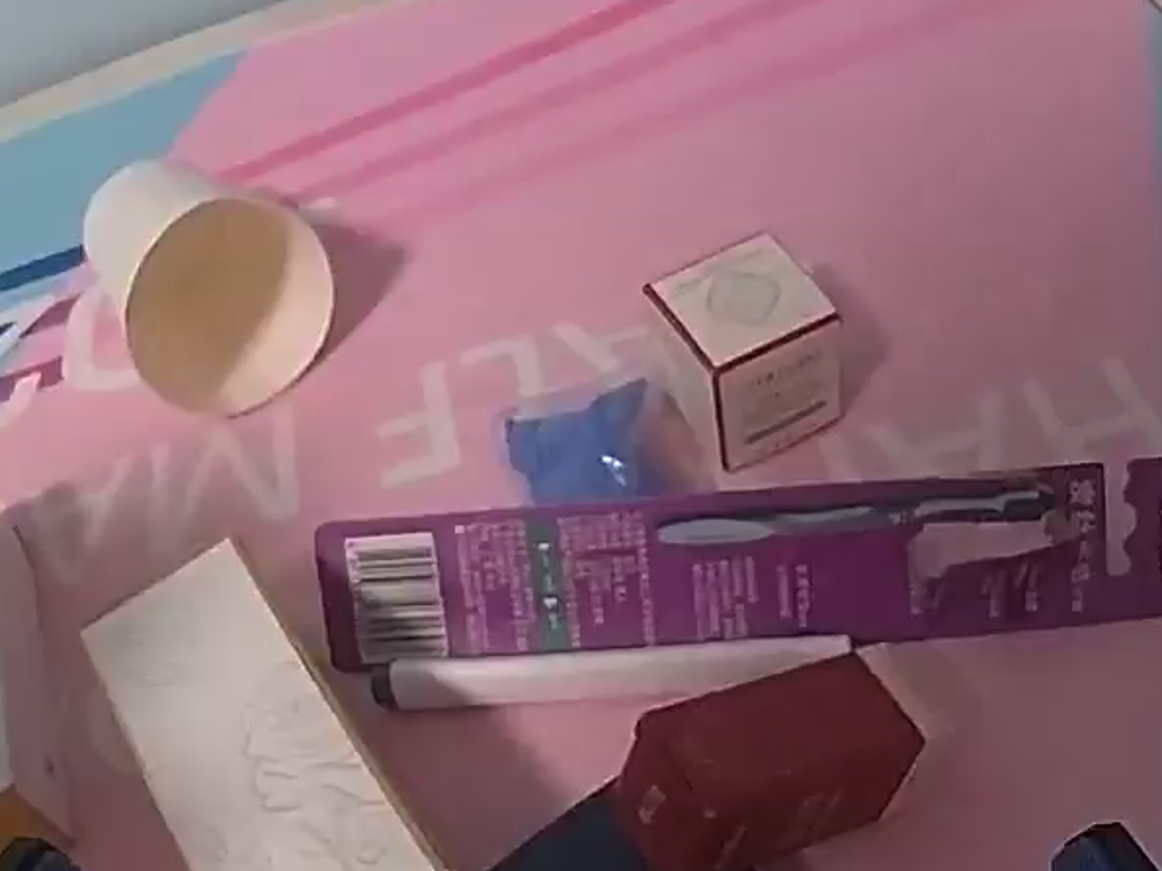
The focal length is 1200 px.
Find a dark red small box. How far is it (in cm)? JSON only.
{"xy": [776, 770], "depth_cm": 22.8}
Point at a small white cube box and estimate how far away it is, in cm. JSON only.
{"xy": [756, 350], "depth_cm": 29.8}
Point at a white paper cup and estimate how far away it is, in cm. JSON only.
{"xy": [209, 291], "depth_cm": 35.7}
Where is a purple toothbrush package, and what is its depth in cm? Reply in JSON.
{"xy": [747, 565], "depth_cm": 29.2}
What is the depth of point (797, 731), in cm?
23.6
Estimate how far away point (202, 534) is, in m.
0.352
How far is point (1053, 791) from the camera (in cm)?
26.1
